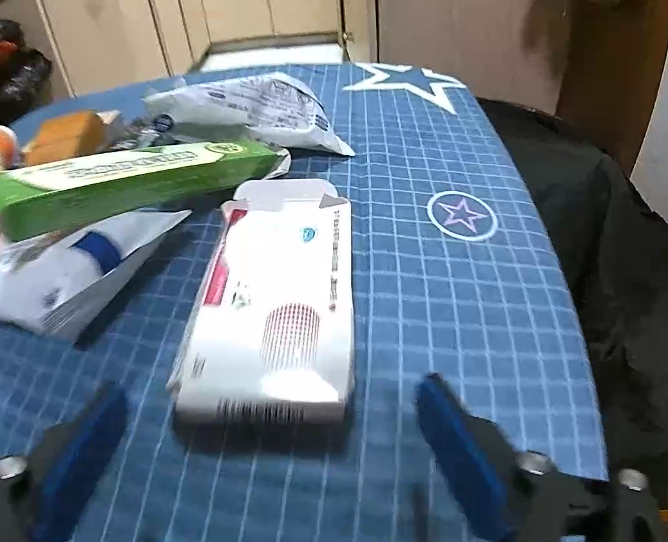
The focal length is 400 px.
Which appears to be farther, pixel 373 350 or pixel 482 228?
pixel 482 228

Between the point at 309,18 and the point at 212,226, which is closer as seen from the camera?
the point at 212,226

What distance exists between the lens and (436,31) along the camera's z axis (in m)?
0.761

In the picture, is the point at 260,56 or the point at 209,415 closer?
the point at 209,415

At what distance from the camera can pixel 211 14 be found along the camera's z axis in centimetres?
191.7

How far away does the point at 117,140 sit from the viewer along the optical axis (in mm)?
249

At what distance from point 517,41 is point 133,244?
3.196 ft

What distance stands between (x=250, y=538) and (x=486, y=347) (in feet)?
0.381

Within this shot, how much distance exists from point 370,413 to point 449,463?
2.04 inches

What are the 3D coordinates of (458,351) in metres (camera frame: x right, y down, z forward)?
(0.052, 0.032, 0.154)

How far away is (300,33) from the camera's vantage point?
204.8cm

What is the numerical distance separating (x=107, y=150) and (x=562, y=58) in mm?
1034

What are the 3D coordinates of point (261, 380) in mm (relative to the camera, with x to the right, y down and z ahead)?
(-25, 38, 132)

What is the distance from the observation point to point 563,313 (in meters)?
0.165

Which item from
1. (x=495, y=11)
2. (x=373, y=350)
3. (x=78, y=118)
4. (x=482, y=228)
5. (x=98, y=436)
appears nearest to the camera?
(x=98, y=436)

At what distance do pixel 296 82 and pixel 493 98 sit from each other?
83.0 cm

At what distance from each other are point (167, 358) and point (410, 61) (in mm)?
887

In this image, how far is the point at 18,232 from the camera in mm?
115

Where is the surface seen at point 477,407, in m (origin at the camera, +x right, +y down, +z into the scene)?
(0.056, 0.051, 0.138)

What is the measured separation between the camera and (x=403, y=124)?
11.01 inches

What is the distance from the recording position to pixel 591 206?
543mm

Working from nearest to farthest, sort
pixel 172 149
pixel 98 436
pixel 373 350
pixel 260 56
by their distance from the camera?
pixel 98 436 < pixel 373 350 < pixel 172 149 < pixel 260 56

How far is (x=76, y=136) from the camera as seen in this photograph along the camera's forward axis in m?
0.219
